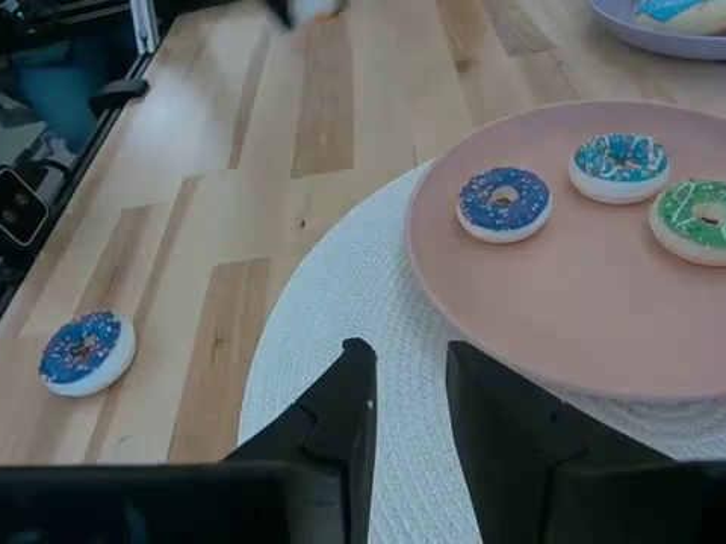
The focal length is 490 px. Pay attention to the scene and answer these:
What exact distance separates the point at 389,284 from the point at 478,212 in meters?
0.061

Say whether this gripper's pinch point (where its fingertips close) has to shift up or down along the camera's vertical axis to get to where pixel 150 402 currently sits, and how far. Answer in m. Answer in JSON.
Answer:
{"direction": "down", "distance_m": 0.046}

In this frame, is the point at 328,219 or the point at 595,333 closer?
the point at 595,333

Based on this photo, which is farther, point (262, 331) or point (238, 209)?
point (238, 209)

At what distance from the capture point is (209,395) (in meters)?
0.239

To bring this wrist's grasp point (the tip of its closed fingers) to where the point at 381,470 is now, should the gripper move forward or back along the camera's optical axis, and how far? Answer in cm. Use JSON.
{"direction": "forward", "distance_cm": 8.8}

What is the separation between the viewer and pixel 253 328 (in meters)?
0.262

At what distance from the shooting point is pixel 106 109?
0.486m

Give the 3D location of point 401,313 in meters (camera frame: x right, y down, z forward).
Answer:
(0.019, 0.021, 0.248)

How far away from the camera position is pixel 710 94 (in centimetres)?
32.2

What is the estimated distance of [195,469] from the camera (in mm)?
35

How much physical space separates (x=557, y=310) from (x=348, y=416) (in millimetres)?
182

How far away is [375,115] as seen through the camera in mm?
382

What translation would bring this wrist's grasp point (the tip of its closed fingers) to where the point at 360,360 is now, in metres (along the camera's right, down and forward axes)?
(-0.010, -0.003, -0.014)

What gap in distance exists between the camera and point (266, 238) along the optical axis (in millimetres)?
309

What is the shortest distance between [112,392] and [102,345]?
2.5 centimetres

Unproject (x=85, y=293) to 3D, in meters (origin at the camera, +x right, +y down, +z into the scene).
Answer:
(-0.175, 0.014, 0.306)

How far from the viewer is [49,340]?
0.260 m

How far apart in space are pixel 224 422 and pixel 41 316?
0.522 feet

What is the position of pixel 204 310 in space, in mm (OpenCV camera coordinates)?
(-90, 22, 278)

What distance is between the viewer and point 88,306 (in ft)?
0.977

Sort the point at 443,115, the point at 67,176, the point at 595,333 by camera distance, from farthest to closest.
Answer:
the point at 67,176 → the point at 443,115 → the point at 595,333

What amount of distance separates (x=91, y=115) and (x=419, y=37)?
34.2 cm

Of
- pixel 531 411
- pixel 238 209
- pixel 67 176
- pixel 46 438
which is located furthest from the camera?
pixel 67 176

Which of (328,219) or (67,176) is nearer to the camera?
(328,219)

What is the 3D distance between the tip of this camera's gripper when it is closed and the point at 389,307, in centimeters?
14.2

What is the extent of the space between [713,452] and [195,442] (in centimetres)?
21.2
